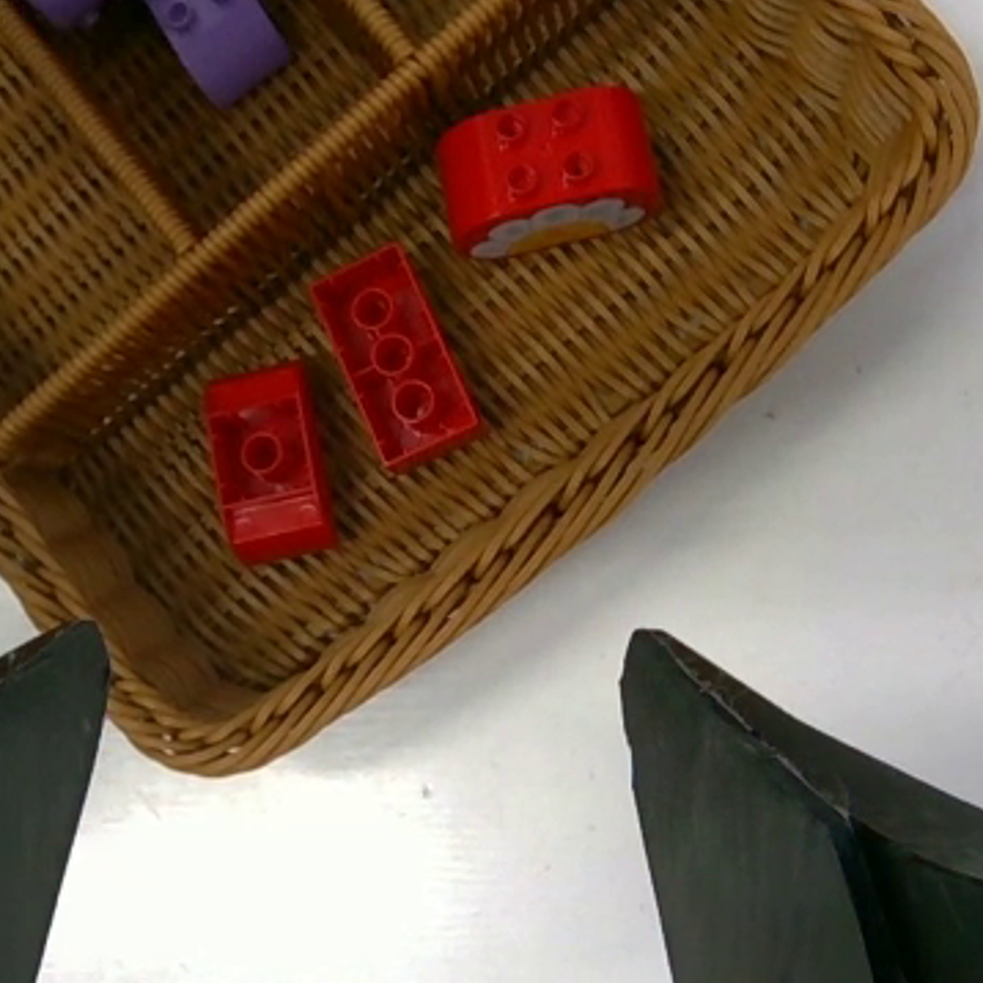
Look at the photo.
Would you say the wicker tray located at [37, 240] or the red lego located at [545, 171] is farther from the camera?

the wicker tray

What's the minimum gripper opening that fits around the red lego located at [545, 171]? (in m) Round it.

0.04 m

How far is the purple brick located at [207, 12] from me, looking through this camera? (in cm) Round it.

35 cm

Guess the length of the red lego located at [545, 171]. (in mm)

60 mm

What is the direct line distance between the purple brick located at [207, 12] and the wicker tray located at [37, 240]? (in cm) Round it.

10 cm

